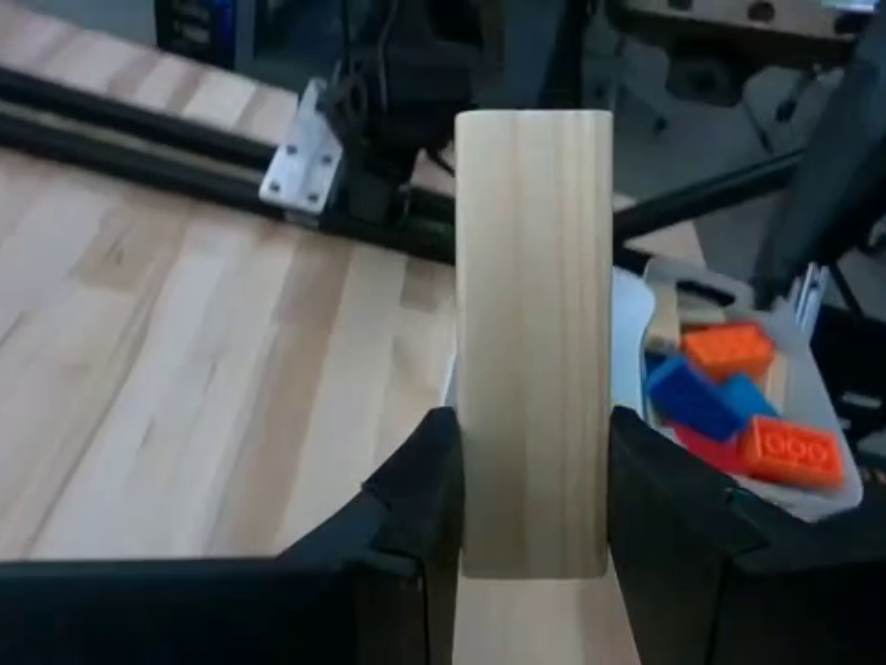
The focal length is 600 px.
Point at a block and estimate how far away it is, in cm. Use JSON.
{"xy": [789, 451], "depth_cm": 39.1}
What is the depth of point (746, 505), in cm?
6.9
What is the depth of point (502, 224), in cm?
9.7
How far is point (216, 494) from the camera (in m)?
0.337
